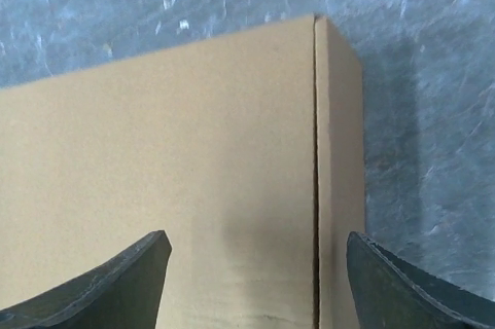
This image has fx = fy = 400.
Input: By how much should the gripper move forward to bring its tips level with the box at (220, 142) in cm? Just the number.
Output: 4.7
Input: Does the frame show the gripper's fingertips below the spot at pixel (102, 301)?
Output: no
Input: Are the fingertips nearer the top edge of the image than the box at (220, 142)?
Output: no
